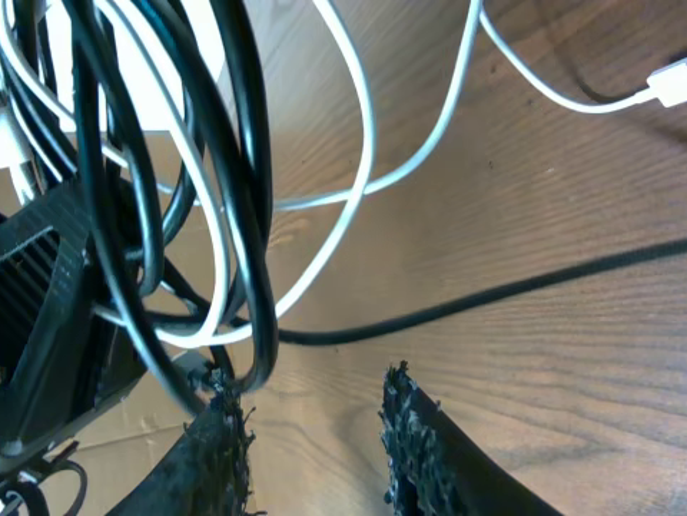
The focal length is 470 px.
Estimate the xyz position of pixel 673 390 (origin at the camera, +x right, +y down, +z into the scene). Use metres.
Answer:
(0.126, 0.051, 0.190)

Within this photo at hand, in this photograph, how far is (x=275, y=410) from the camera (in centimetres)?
68.8

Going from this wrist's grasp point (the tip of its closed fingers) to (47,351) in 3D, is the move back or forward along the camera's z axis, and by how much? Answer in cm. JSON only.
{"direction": "forward", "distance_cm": 3.1}

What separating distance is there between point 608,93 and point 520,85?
0.047m

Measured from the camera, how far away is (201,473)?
69 millimetres

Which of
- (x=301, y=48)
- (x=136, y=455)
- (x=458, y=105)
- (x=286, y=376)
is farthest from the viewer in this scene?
(x=136, y=455)

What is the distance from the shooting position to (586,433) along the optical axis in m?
0.225

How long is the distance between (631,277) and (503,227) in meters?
0.070

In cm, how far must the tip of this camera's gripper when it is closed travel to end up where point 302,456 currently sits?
55.6

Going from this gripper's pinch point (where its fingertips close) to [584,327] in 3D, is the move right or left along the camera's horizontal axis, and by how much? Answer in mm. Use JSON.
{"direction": "right", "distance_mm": 118}

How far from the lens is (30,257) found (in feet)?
0.418

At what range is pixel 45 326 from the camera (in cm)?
12.4

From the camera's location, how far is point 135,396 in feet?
2.733

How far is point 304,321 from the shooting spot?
1.777 ft

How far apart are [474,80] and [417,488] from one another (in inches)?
9.64

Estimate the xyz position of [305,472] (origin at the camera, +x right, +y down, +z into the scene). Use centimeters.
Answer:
(-5.0, 27.6, 59.7)

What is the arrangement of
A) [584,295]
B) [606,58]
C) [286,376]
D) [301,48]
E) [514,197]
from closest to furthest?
[606,58]
[584,295]
[514,197]
[301,48]
[286,376]

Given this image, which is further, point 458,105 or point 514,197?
point 458,105

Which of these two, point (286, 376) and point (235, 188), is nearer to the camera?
point (235, 188)

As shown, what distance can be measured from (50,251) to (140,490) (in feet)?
0.313

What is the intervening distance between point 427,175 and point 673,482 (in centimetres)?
19.7

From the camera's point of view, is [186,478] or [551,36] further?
[551,36]

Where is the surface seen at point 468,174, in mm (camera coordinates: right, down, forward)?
(71, -48, 275)

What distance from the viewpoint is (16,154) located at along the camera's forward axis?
4.88 inches

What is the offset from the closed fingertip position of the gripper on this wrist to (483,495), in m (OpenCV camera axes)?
(0.026, -0.006, -0.037)

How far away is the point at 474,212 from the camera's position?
27.4 cm

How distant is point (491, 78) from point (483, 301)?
12.2 centimetres
